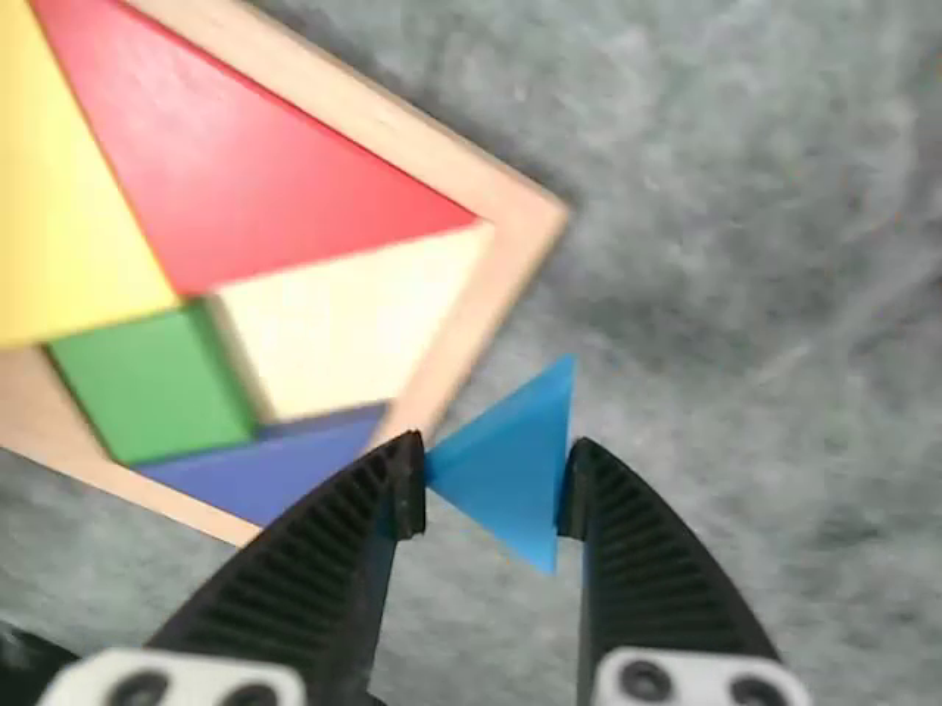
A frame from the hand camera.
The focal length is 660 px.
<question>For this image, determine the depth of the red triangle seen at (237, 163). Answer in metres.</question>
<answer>The camera is 0.131 m from the red triangle seen at (237, 163).</answer>
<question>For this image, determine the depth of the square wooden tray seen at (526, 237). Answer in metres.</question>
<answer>The camera is 0.135 m from the square wooden tray seen at (526, 237).</answer>
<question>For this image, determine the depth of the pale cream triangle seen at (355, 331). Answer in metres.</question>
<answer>The camera is 0.153 m from the pale cream triangle seen at (355, 331).</answer>
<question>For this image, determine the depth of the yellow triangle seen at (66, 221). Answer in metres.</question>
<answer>The camera is 0.136 m from the yellow triangle seen at (66, 221).</answer>
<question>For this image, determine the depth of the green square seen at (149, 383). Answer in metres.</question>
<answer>The camera is 0.153 m from the green square seen at (149, 383).</answer>
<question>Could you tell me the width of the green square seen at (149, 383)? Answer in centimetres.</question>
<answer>Something like 3.8 cm.</answer>
